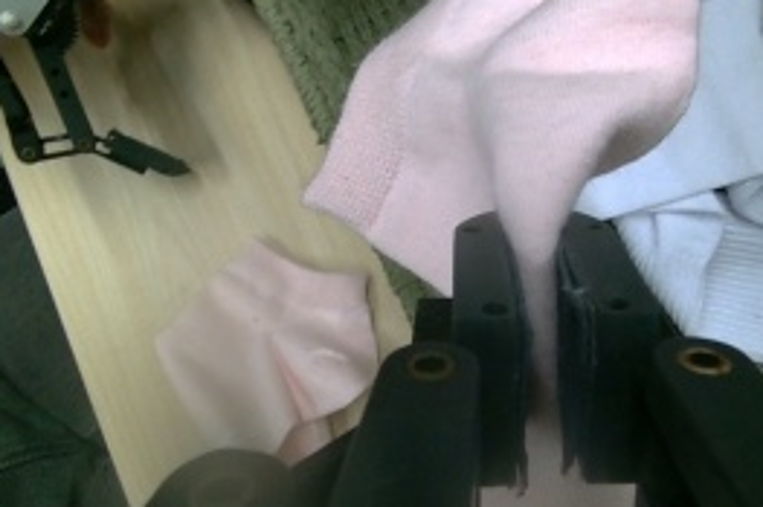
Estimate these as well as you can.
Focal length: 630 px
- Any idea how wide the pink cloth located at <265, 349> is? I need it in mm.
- Approx. 98 mm
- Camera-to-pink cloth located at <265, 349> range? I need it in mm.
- Approx. 296 mm
